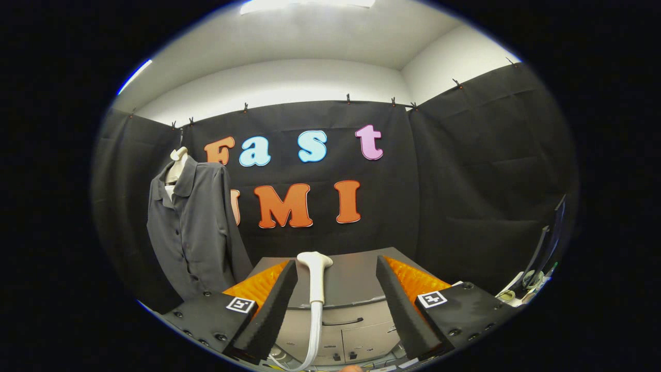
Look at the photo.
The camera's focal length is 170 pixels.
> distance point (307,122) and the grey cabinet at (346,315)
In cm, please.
128.7 centimetres
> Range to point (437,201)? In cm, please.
109.0 centimetres
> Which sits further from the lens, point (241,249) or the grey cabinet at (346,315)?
point (241,249)
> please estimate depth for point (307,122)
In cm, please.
115.1 centimetres
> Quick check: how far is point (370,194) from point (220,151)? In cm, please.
121.8 centimetres
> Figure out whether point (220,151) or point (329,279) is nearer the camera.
point (329,279)
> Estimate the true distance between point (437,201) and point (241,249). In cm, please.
124.1 centimetres
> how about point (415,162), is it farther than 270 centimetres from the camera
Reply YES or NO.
NO
